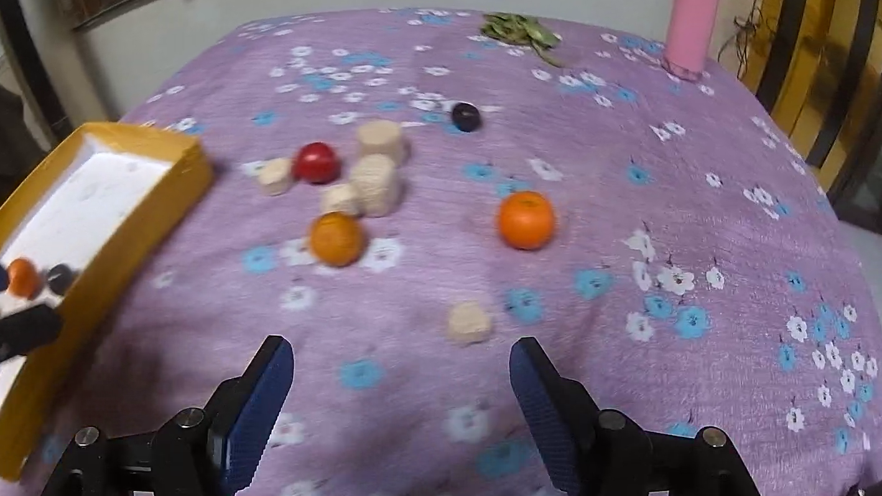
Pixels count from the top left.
Q: Would a coin placed midway between the dark fruit at (466,116) and the red fruit at (315,163) be on the left of the red fruit at (315,163) in the photo?
A: no
Q: If the photo were rotated 180 degrees, would the red fruit at (315,163) be to the left or right of the dark fruit at (466,116)?
A: right
Q: If depth keying removed only the more distant of the dark fruit at (466,116) and the lone cylinder at (469,323), would the lone cylinder at (469,323) disappear from the picture?
A: no
